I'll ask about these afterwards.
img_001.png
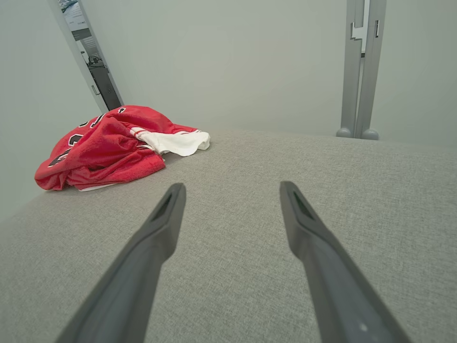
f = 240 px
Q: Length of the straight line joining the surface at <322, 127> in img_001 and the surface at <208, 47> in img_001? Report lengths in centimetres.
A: 43.2
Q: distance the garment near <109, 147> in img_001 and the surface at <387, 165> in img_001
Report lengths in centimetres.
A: 38.2
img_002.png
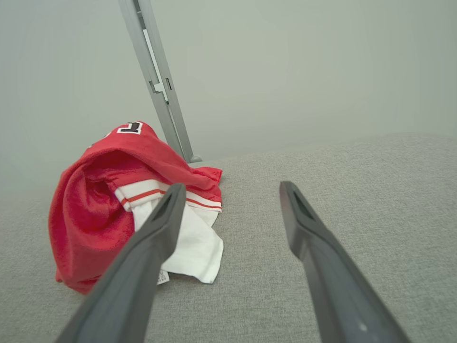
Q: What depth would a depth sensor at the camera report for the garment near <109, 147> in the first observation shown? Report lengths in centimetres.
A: 35.3
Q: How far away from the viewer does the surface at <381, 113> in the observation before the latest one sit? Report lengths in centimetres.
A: 59.4
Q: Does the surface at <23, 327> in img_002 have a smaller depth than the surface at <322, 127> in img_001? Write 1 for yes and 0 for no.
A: 1
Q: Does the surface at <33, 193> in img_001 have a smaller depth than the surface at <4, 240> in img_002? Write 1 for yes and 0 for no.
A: 0
